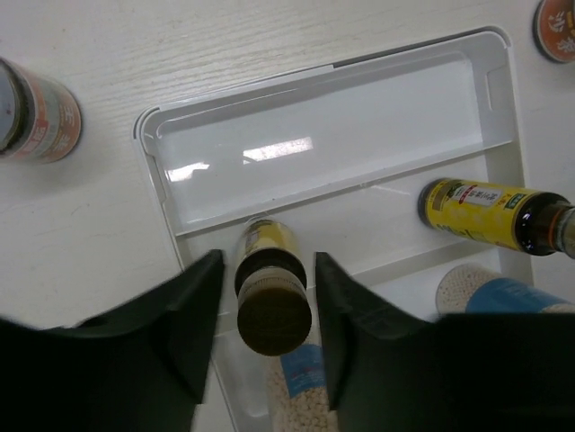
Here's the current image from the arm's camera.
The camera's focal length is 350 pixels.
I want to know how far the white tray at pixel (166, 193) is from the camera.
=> The camera is 260 mm from the white tray at pixel (166, 193).
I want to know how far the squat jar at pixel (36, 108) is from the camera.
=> The camera is 198 mm from the squat jar at pixel (36, 108).
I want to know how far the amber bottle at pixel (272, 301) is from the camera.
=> The camera is 128 mm from the amber bottle at pixel (272, 301).
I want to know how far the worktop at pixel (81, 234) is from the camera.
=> The camera is 272 mm from the worktop at pixel (81, 234).
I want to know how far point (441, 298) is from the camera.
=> The camera is 306 mm from point (441, 298).
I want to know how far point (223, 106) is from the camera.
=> The camera is 255 mm from point (223, 106).
